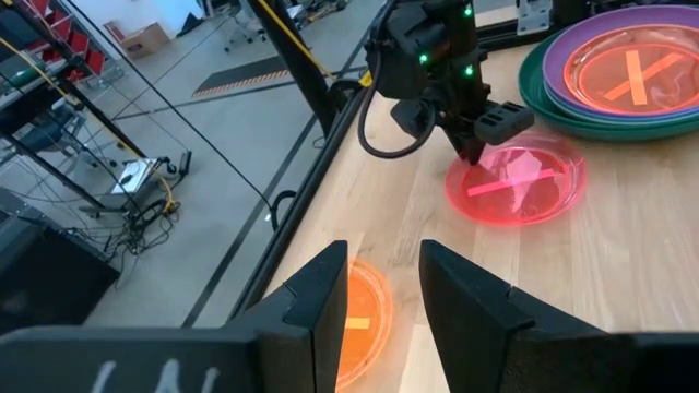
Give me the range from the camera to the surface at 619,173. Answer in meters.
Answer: I'd estimate 0.390 meters.
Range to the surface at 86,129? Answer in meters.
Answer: I'd say 3.474 meters.
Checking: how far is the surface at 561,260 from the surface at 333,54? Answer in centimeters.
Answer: I'd say 334.8 centimeters.
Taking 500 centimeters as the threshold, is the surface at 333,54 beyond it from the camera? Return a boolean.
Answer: false
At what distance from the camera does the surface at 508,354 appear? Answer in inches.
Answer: 2.4 inches from the camera.
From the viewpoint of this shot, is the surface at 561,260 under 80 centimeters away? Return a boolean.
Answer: true
